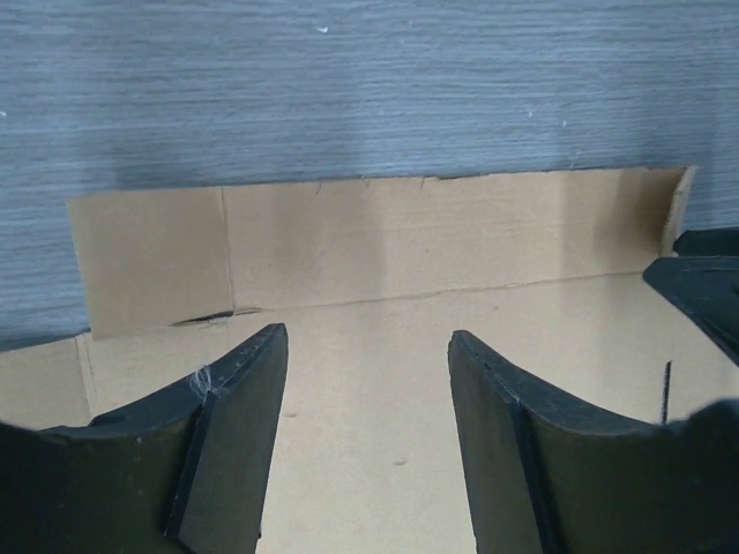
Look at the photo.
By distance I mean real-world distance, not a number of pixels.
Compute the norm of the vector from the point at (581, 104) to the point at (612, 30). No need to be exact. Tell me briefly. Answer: It comes to 4 cm.
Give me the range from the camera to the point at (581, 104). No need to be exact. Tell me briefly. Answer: It's 23 cm away.
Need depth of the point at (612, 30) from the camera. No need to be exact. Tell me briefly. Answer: Depth: 23 cm.
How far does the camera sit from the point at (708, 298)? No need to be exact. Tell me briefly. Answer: Somewhere near 20 cm.
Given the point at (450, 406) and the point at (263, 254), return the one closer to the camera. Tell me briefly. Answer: Going with the point at (263, 254).
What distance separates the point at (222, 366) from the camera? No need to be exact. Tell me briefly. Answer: It's roughly 11 cm from the lens.
